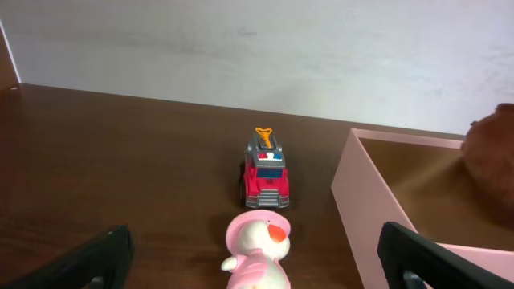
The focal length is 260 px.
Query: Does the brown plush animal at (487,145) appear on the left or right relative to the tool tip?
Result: Right, as far as I can tell.
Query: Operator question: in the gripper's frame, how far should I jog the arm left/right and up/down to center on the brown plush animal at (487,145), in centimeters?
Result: You'd move 25 centimeters to the right and 5 centimeters down.
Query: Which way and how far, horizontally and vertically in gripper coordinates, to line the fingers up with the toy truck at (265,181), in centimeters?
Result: The sideways and vertical offset from the gripper's axis to the toy truck at (265,181) is 1 centimeter to the right and 11 centimeters down.
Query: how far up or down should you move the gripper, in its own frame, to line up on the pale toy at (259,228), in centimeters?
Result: The gripper's vertical error to the pale toy at (259,228), expressed in its own frame, is 11 centimeters down.
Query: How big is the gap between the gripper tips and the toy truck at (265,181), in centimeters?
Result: 22 centimeters away.
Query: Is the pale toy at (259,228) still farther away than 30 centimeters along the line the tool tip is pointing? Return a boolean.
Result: False
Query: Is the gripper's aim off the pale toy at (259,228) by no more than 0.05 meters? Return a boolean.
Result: False
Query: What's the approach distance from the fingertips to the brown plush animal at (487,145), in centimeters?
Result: Around 18 centimeters to go.
